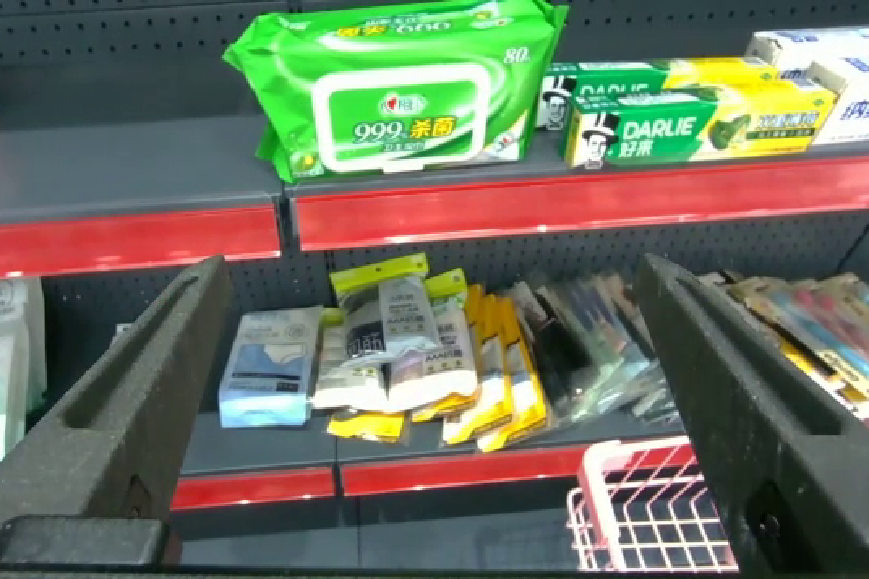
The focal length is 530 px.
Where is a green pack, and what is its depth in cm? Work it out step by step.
Pixel: (396, 86)
Opposite edges: (258, 99), (541, 78)
Size in the image = √((541 − 258)² + (99 − 78)²) = 284 px
True size ≈ 18.2 cm
Depth = focal length × true size / size in the image = 530 × 18.2 / 284 = 34.0 cm
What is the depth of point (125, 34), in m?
0.56
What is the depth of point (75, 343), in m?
0.80
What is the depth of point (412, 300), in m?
0.74
